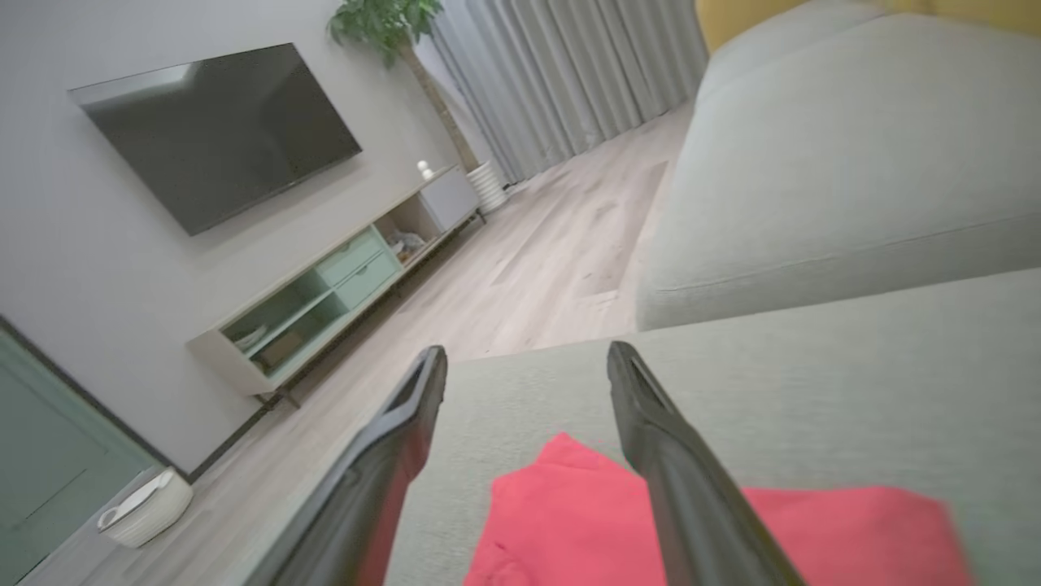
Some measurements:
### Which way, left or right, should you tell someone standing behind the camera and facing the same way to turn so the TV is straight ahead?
Left.

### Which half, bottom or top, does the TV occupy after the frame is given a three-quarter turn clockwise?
Bottom.

